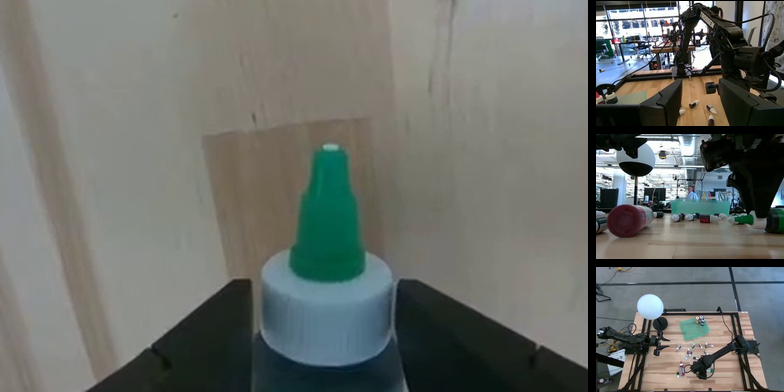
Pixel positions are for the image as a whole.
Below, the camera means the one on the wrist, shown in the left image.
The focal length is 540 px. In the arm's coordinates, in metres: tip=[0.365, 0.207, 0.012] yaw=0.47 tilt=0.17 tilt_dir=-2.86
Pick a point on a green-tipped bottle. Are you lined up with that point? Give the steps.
Green-tipped bottle: pixel (325, 318)
Going straight down, the gripper lands at: (325, 298)
Offset right in the image ≈ 0.001 m
Offset up in the image ≈ 0.003 m
Image right, in the arm's axes = (cos(yaw), sin(yaw)) = (cos(0.47), sin(0.47)) = (0.892, 0.453)
Image up, in the arm's axes = (-sin(yaw), cos(yaw)) = (-0.453, 0.892)
Move = offset right × image right + offset up × image up = 0.001 × (0.892, 0.453) + 0.003 × (-0.453, 0.892) = (0.000, 0.003) m
Target = tip + move = (0.365, 0.207) + (0.000, 0.003) = (0.365, 0.210) m
Length of the move = √(0.000² + 0.003²) = 0.003 m
Lined up (within 0.02 m)? 0.003 < 0.02, so yes
